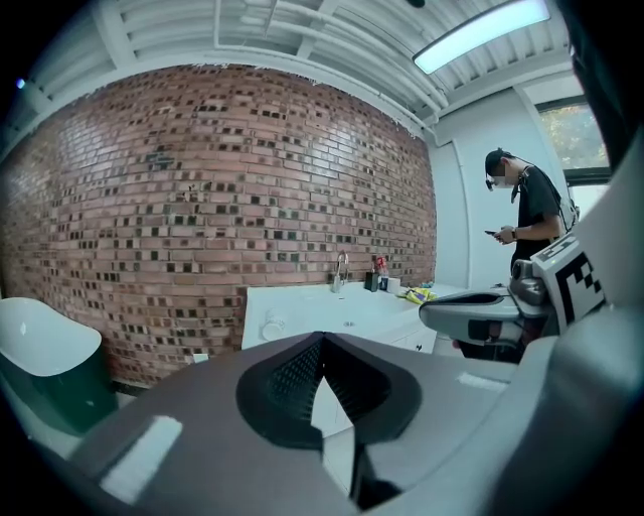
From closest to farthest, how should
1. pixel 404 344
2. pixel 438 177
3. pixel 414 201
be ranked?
pixel 404 344
pixel 414 201
pixel 438 177

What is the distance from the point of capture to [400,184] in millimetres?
1222

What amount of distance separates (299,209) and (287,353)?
856 mm

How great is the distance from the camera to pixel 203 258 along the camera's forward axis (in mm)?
658

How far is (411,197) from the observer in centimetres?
128.7

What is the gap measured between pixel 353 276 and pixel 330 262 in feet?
0.69

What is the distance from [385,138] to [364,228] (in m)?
0.96

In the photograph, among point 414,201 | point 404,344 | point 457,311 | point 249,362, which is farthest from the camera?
point 414,201

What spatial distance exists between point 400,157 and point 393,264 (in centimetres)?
105.6

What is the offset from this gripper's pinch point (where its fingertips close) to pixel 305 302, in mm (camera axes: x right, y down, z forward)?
(-90, 182, 649)

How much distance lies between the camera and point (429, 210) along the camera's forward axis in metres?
1.44

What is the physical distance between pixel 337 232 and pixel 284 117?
2.816ft

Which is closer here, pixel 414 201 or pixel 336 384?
pixel 336 384

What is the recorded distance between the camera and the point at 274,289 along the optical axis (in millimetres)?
794

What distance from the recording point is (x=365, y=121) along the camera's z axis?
1051 millimetres

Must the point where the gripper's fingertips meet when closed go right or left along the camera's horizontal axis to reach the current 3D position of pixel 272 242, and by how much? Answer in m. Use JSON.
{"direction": "left", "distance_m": 0.275}

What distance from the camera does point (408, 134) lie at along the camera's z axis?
4.312 ft

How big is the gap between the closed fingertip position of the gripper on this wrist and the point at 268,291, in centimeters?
73.6

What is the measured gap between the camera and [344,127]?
3.157 feet

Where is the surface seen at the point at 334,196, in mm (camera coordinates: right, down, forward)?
(86, -399, 944)

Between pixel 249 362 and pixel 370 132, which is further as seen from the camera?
pixel 370 132

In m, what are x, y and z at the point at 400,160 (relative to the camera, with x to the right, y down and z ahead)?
(0.774, -0.939, 1.230)

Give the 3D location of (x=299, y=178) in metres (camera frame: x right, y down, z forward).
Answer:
(-0.131, -0.469, 0.844)

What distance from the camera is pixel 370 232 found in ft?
3.54

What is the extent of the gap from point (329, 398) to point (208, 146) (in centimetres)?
126.4

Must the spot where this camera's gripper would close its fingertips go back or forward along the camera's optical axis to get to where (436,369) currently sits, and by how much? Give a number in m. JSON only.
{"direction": "back", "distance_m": 0.064}

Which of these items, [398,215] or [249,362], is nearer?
[249,362]
